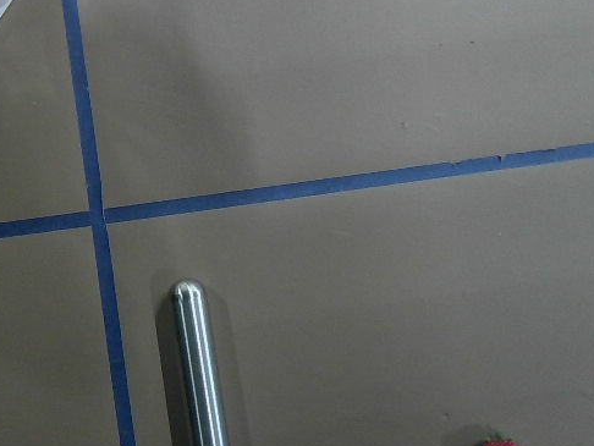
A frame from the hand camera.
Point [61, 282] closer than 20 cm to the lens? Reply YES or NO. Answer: NO
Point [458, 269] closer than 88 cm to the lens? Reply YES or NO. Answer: YES
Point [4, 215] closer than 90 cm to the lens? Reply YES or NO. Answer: YES
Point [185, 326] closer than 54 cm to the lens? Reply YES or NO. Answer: YES
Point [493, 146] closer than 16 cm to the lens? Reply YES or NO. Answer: NO
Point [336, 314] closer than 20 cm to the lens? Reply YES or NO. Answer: NO
